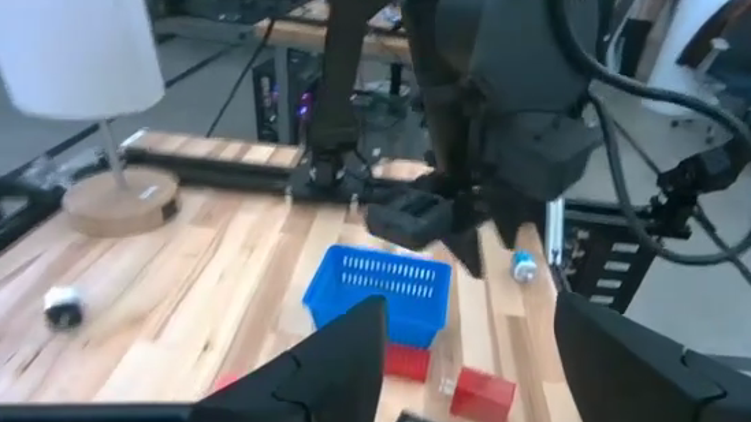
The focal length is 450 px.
Which direction and how far sideways to align the fingertips with the red block seen at column 483, row 395 (m)? A rough figure will do. Just the number. Count right as positive.

+0.03

How far does the hand need to go straight ahead to be even with the red block seen at column 483, row 395 (m)? A rough figure will do. Just the number.

0.25

How far up or down in the gripper frame must the TCP shift to be aligned with the red block seen at column 483, row 395 (m)? A rough figure will do. Just the number. Use signs: + is down.

+0.23

